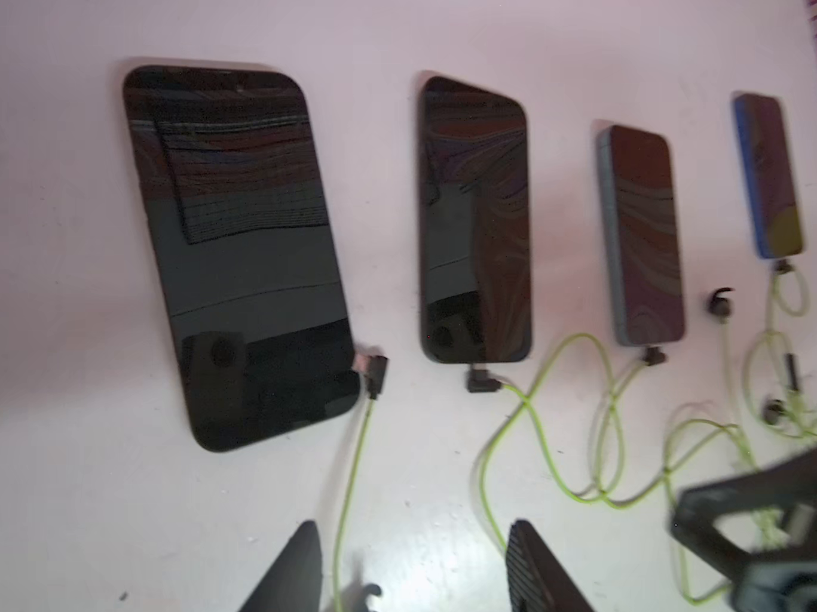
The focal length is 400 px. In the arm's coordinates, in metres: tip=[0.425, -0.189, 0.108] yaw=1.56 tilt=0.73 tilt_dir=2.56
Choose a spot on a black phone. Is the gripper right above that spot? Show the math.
Black phone: at (635, 171)
Going straight down, the gripper lands at: (318, 465)
Gap right in the picture ≈ 0.224 m
Gap up in the picture ≈ 0.175 m
Picture right, in the arm's axes = (cos(yaw), sin(yaw)) = (cos(1.56), sin(1.56)) = (0.011, 1.000)
Picture up, in the arm's axes = (-sin(yaw), cos(yaw)) = (-1.000, 0.011)
Move = gap right × picture right + gap up × picture up = 0.224 × (0.011, 1.000) + 0.175 × (-1.000, 0.011) = (-0.173, 0.226) m
Goal = tip + move = (0.425, -0.189) + (-0.173, 0.226) = (0.252, 0.037) m
Length of the move = √((-0.173)² + 0.226²) = 0.285 m
Lined up (within 0.02 m)? 0.285 ≥ 0.02, so no
